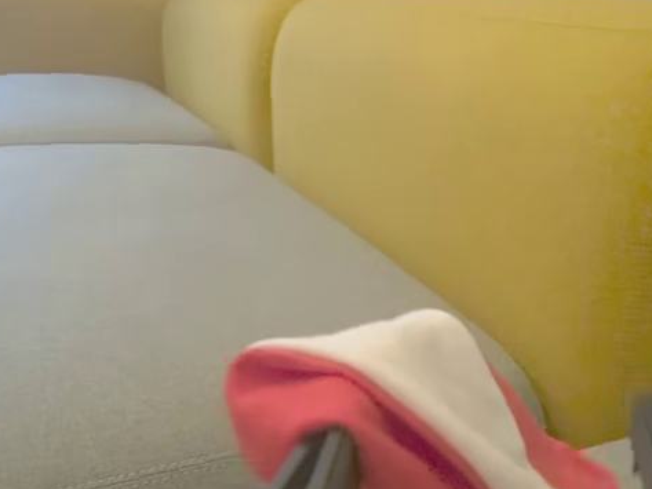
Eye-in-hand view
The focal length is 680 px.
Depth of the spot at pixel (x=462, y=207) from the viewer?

about 810 mm

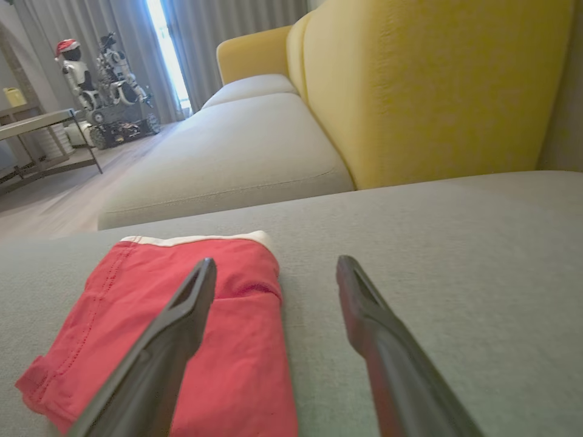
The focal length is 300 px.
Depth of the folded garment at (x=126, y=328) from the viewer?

about 180 mm

